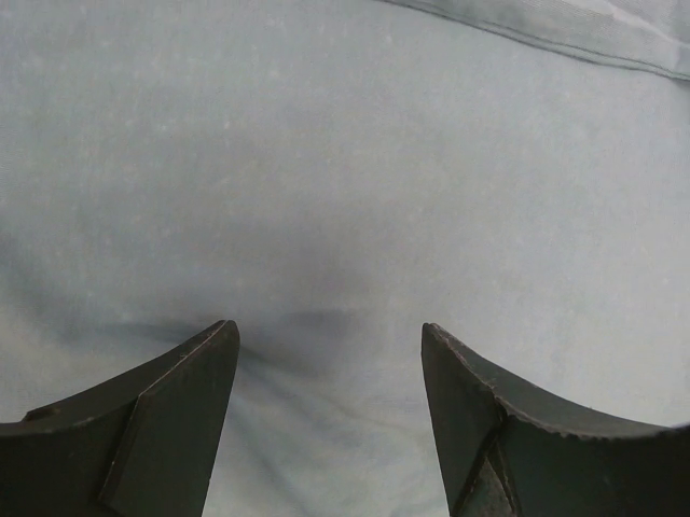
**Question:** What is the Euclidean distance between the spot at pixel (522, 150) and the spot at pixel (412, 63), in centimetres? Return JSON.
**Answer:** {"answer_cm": 6.7}

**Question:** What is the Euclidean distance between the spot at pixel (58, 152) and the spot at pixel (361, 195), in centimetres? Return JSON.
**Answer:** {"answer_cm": 11.2}

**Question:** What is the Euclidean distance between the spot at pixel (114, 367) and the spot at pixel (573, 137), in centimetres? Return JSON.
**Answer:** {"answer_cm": 23.0}

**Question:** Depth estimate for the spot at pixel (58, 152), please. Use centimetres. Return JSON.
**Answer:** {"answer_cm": 14.4}

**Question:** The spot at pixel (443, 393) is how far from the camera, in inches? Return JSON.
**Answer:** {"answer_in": 4.5}

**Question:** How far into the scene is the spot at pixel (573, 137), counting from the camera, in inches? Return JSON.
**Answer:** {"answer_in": 8.1}

